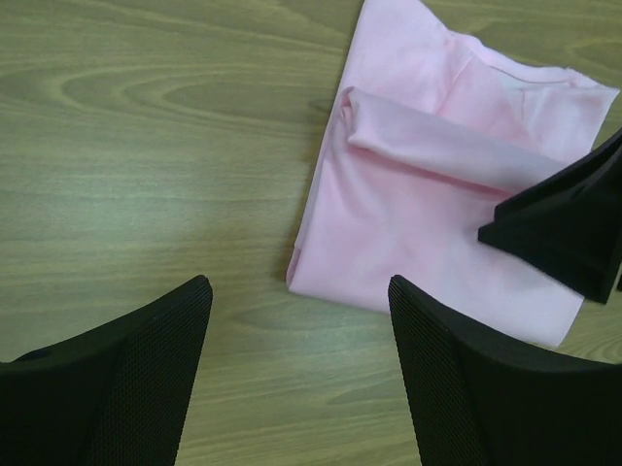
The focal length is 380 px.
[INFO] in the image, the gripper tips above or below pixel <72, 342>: Above.
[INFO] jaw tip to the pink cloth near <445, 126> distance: 0.174 meters.
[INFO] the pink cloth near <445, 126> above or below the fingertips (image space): Above.
